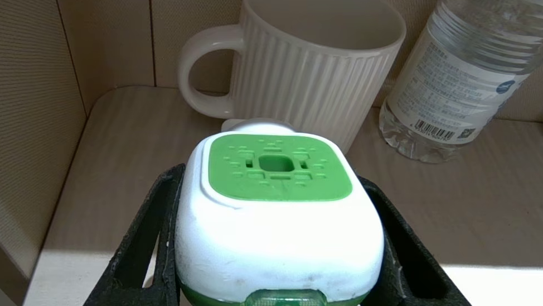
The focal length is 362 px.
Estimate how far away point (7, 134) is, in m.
0.167
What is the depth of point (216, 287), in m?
0.081
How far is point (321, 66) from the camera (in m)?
0.189
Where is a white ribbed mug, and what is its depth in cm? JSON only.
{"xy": [320, 66], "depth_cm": 19.0}
